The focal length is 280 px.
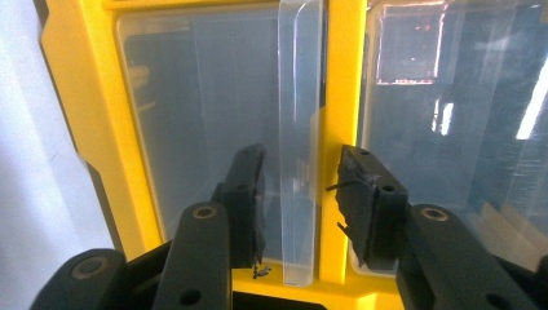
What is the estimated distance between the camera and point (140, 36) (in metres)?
0.108

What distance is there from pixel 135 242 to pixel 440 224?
131 millimetres

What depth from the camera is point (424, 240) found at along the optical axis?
0.060 m

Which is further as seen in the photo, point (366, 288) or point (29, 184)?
point (366, 288)

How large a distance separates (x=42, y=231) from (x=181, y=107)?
0.075 metres

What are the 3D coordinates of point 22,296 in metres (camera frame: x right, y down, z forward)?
(-0.096, 0.054, 0.107)

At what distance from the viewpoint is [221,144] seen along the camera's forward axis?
119mm

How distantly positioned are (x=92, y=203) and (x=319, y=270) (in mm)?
113

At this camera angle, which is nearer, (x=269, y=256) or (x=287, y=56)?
(x=287, y=56)

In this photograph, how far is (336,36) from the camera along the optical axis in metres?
0.090

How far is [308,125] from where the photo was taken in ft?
0.324

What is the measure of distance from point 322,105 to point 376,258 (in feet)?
0.174

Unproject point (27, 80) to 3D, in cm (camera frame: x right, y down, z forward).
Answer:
(-9.1, -2.7, 10.3)

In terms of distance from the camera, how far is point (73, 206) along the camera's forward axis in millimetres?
124

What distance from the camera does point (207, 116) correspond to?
116 millimetres

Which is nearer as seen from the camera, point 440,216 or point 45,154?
point 440,216

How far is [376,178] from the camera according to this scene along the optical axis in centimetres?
7.4

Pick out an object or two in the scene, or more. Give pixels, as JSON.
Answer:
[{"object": "clear plastic handle", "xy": [299, 141]}]
